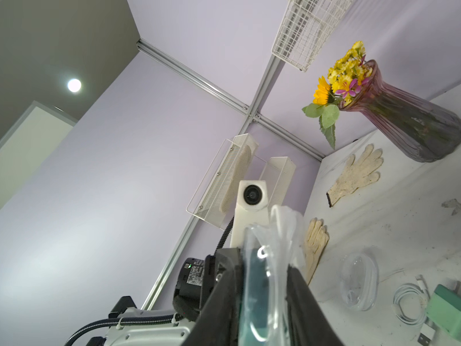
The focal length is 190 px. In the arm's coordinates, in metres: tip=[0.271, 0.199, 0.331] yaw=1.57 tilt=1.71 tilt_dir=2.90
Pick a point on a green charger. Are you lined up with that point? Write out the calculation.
Green charger: at (458, 317)
Where the gripper would land if lowered vertically: below the picture
Error right in the picture ~ 0.002 m
Error up in the picture ~ 0.120 m
Picture right, in the arm's axes = (cos(yaw), sin(yaw)) = (cos(1.57), sin(1.57)) = (0.001, 1.000)
Picture up, in the arm's axes = (-sin(yaw), cos(yaw)) = (-1.000, 0.001)
Move = error right * picture right + error up * picture up = 0.002 * (0.001, 1.000) + 0.120 * (-1.000, 0.001) = (-0.120, 0.002) m
Goal = tip + move = (0.271, 0.199) + (-0.120, 0.002) = (0.151, 0.201) m
Distance to move = sqrt((-0.120)**2 + 0.002**2) = 0.120 m
Lined up (within 0.02 m)? 0.120 >= 0.02, so no
